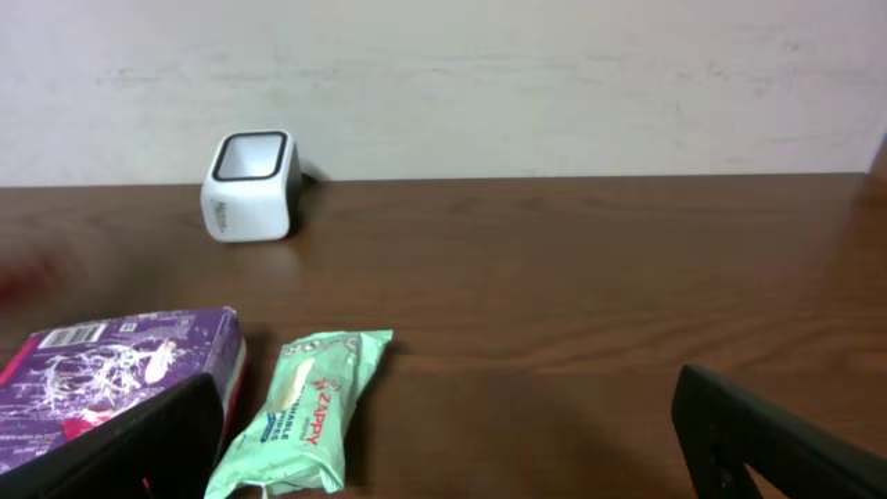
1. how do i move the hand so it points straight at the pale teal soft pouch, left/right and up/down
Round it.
left: 8cm, down: 12cm
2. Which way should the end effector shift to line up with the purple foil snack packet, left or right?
left
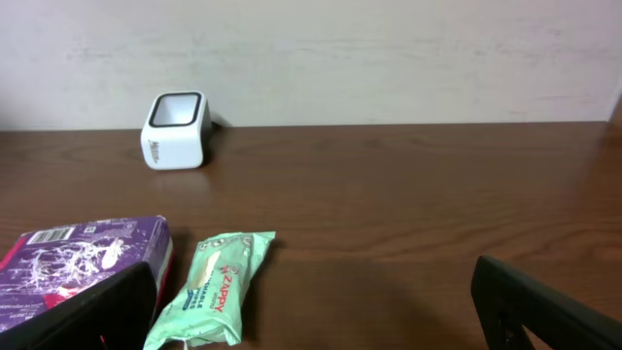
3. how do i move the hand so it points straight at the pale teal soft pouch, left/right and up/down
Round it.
left: 8cm, down: 12cm
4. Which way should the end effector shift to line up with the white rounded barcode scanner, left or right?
left
